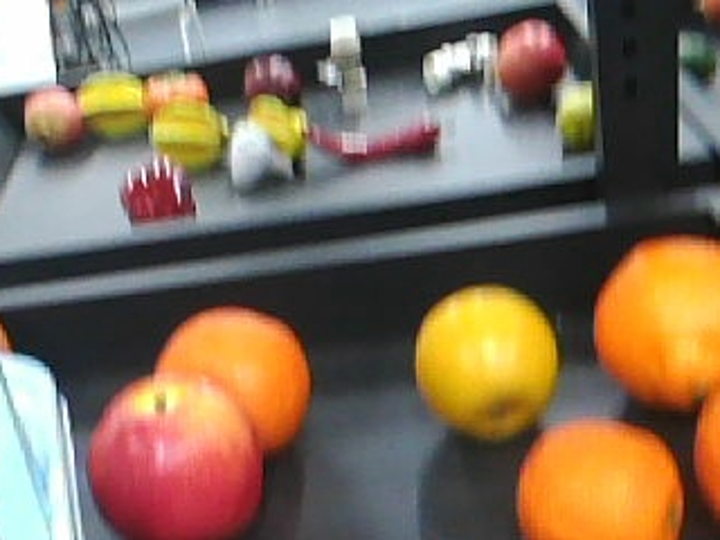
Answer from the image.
(1) In the frame, is the lemon to the right or to the left of the red apple?
Solution: Right.
(2) The gripper's maximum opening is 5 cm. Is the lemon narrow enough to go between the fingers? Reply YES or NO.
Solution: NO.
(3) Tell me if the lemon is up or down from the red apple in this photo.
Solution: Up.
